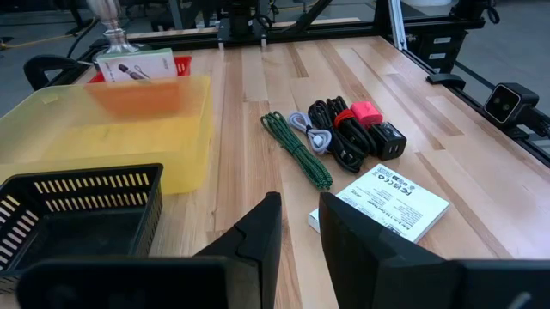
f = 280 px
<question>Based on this wrist cam shot, is the black plug seen at (390, 140) left of where the TCP is now?</question>
<answer>no</answer>
<question>How far forward along the gripper's axis does the black plug seen at (390, 140) sit relative to the gripper's fingertips? Measure in cm. A rough figure will do. Leave out the unit.</question>
<answer>23</answer>
